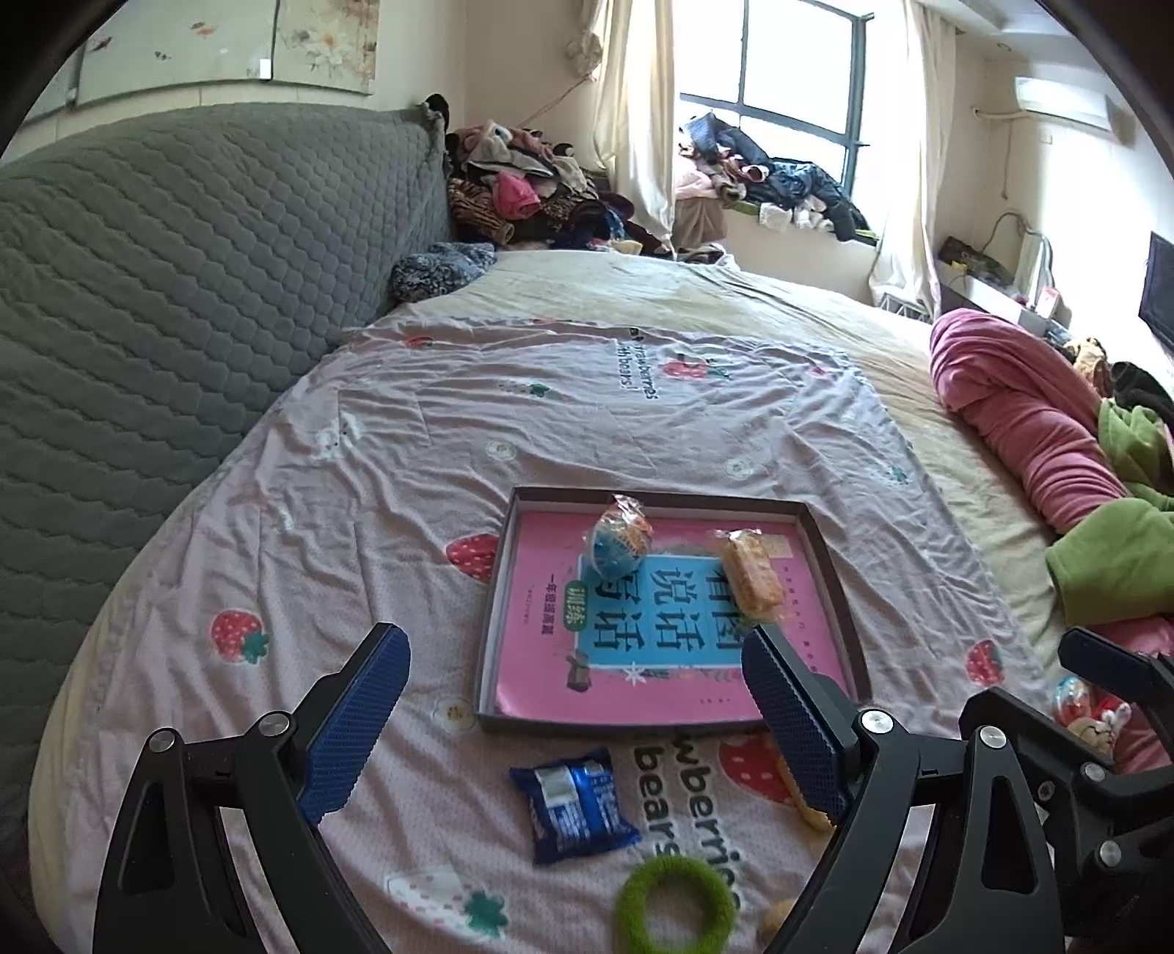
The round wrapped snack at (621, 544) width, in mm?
~47 millimetres

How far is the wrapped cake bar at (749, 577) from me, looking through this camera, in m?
~0.368 metres

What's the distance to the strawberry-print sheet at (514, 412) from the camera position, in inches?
~22.5 inches

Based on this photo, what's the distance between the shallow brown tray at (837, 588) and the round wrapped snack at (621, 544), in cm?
~20.8 centimetres

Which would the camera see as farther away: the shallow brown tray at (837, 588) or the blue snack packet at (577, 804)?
the shallow brown tray

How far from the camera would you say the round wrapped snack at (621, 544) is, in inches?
~14.6 inches

